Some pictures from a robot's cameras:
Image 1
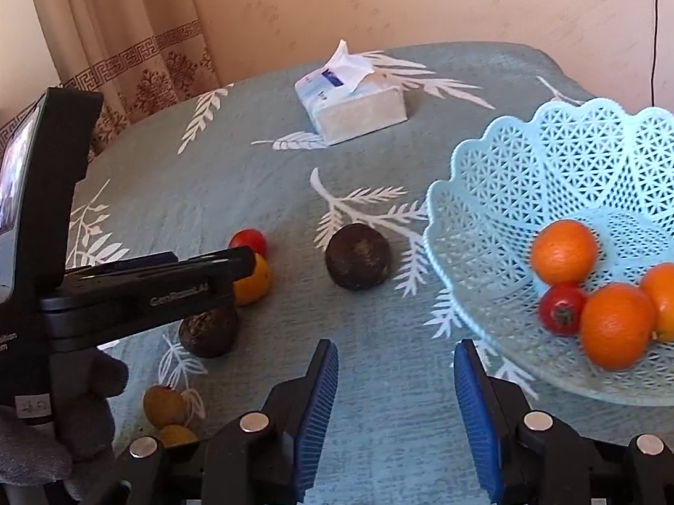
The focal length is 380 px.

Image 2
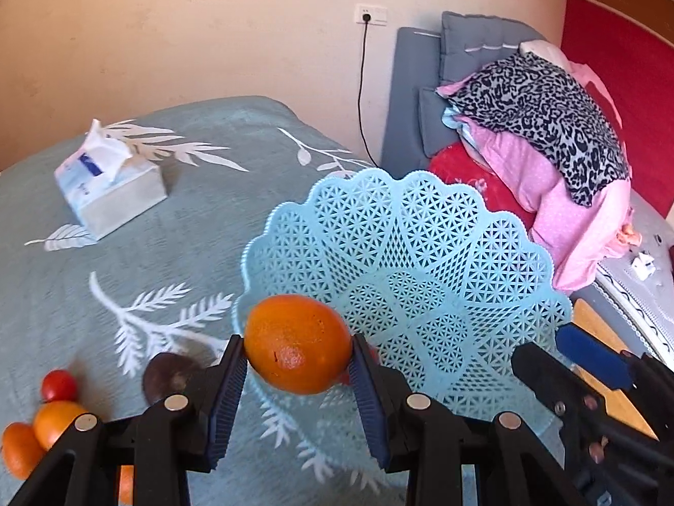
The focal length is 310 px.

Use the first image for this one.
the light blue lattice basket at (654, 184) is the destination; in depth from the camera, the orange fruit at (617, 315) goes farther
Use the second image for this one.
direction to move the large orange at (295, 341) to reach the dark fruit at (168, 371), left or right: left
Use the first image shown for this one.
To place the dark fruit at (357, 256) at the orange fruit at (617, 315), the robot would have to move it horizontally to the right in the image.
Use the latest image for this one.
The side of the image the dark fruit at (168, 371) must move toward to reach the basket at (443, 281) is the right.
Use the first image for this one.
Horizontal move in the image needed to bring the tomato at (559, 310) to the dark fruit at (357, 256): left.
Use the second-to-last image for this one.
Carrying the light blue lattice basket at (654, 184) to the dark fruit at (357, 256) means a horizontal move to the left in the frame.
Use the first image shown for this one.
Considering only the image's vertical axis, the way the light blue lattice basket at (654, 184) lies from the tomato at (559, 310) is up.
